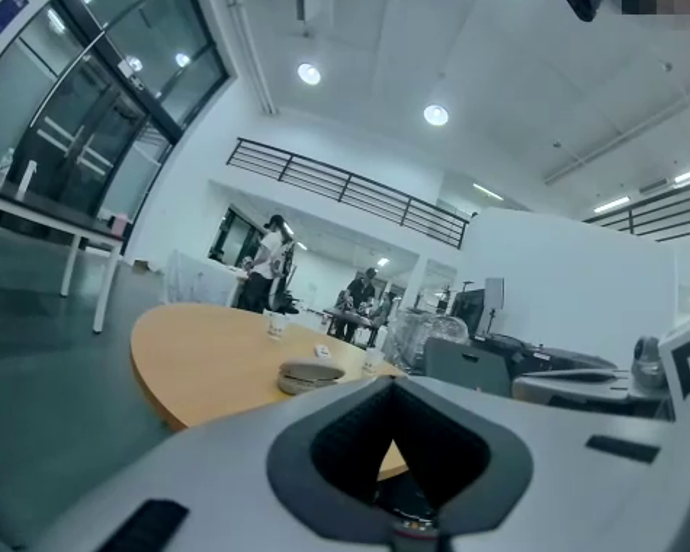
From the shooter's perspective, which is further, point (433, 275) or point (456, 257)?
point (433, 275)

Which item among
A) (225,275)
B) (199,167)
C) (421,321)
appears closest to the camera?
(421,321)

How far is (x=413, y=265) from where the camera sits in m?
4.91

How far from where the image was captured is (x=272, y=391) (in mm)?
465

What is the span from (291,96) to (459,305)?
603.2 centimetres

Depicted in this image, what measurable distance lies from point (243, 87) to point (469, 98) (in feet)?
16.06

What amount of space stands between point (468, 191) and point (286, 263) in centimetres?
494.0

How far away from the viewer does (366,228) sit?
14.194 feet

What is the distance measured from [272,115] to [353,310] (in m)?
5.29

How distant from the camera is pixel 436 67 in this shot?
2.85 meters

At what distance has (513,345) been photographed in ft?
4.58

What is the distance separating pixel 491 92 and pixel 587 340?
4527mm

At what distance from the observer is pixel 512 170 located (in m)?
4.21

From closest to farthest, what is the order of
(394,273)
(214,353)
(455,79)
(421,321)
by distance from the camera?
(214,353), (421,321), (455,79), (394,273)

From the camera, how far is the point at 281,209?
4.83 m

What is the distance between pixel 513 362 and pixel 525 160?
520.4 cm

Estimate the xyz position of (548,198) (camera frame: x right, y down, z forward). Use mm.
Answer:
(5431, -2120, 4167)

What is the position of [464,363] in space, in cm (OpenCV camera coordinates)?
(58.8, 45.9, 96.9)

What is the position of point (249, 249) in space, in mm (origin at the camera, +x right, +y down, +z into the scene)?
(-2940, -793, 6602)

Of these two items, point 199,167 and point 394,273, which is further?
point 394,273

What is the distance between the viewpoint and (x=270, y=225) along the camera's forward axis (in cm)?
257.1

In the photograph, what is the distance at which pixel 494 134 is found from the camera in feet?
11.75

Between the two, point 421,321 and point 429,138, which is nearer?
point 421,321
